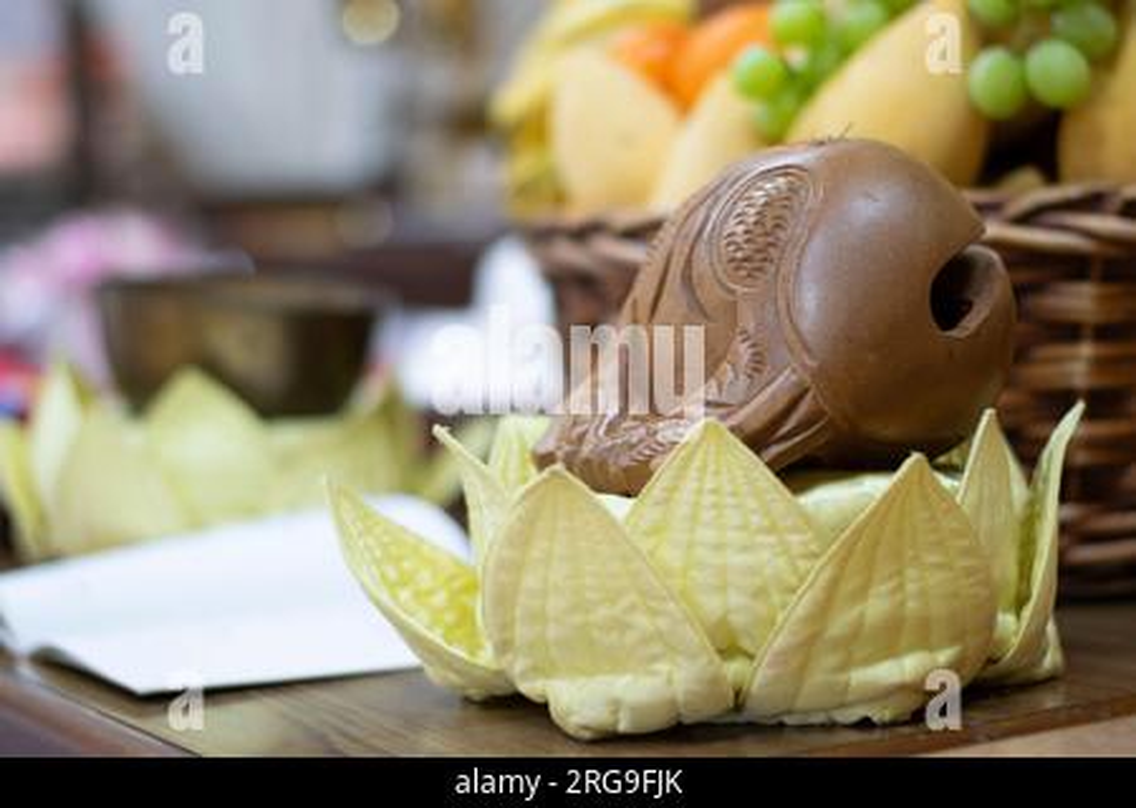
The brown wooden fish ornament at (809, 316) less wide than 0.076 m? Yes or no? No.
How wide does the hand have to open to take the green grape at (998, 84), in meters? About 0.022 m.
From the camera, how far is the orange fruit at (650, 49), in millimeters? About 1243 mm.
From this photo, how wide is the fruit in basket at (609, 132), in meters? About 0.070 m.
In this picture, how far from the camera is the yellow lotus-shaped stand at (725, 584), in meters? About 0.903 m.
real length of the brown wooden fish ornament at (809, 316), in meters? About 0.172 m.
